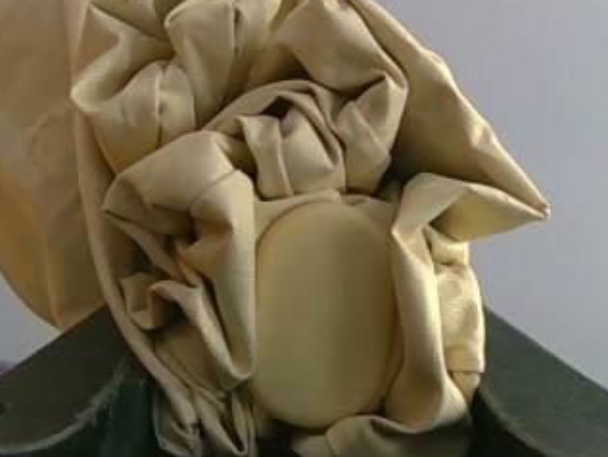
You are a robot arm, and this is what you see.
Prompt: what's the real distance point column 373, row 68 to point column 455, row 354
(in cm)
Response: 3.4 cm

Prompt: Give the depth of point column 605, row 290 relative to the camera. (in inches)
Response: 32.2 in

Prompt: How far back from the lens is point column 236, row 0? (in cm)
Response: 10.1 cm

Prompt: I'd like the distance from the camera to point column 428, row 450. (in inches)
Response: 3.5 in

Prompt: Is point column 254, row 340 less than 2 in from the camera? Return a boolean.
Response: false

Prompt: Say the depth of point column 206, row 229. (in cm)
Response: 9.2 cm

